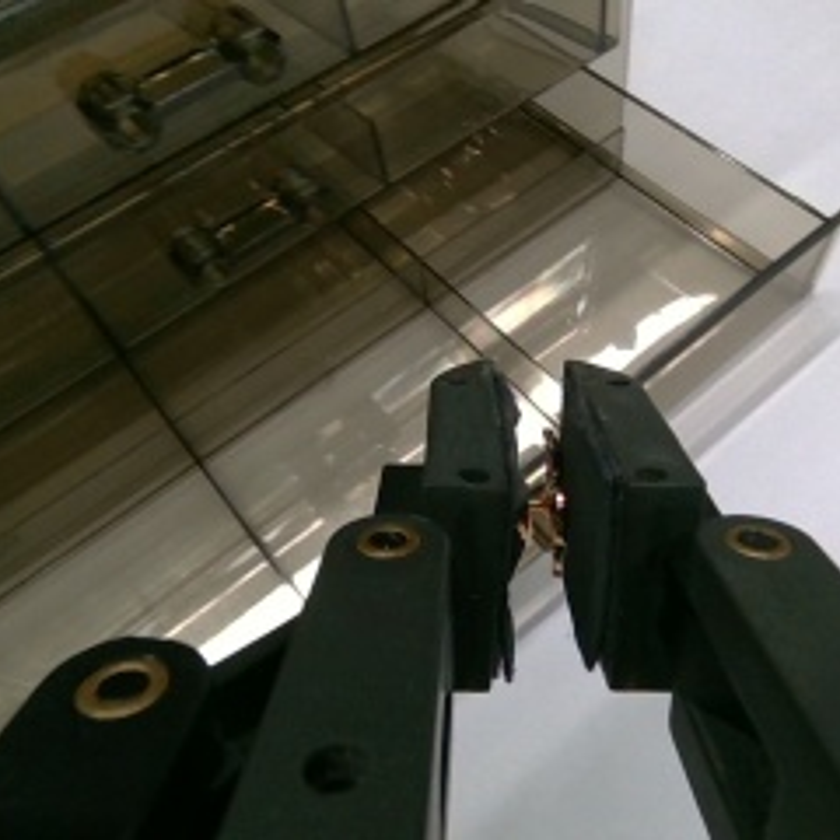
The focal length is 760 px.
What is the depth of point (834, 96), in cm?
24.2
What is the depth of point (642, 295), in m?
0.206
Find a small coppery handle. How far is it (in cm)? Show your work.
Pixel: (211, 246)
Opposite edges: (181, 268), (319, 192)
Apparent size = √((319 - 181)² + (268 - 192)²) = 158 px
Actual size ≈ 3.2 cm
Depth = focal length × actual size / apparent size = 760 × 3.2 / 158 = 15.4 cm
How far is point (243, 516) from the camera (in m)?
0.181
